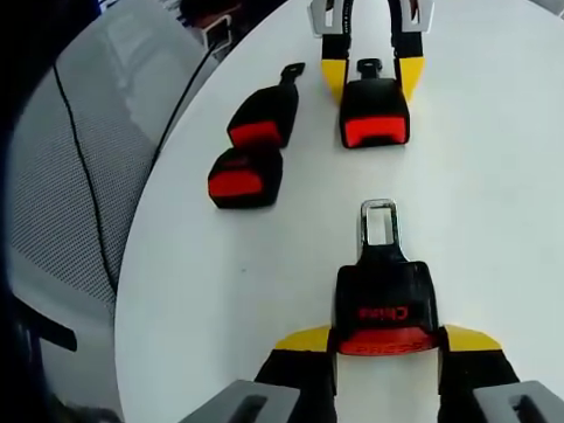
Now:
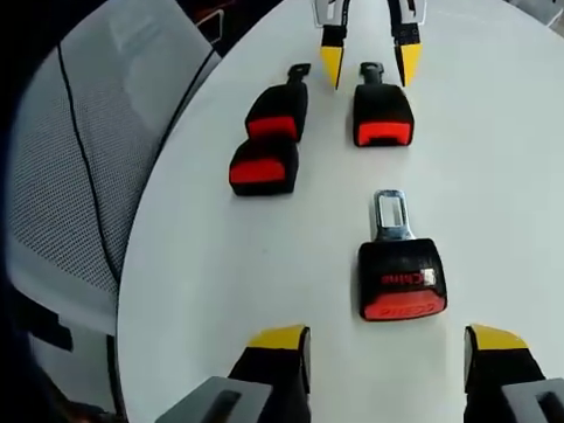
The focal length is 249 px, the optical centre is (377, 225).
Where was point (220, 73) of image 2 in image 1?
[216, 79]
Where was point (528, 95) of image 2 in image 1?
[542, 86]
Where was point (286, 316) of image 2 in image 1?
[264, 340]
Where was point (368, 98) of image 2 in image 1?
[359, 94]
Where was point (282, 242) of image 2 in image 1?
[261, 259]
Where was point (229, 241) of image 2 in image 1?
[210, 257]
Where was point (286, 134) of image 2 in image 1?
[271, 140]
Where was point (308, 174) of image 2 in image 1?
[294, 181]
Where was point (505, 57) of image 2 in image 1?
[515, 48]
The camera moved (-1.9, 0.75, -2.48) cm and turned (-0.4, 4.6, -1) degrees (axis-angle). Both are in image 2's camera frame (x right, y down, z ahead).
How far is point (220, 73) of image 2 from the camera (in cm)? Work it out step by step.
Same point in image 1: (216, 79)
Lens distortion: too large to triangulate
Depth ≈ 28.1 cm
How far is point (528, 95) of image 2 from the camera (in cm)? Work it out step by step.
Same point in image 1: (542, 86)
Lens distortion: too large to triangulate
Depth ≈ 29.2 cm
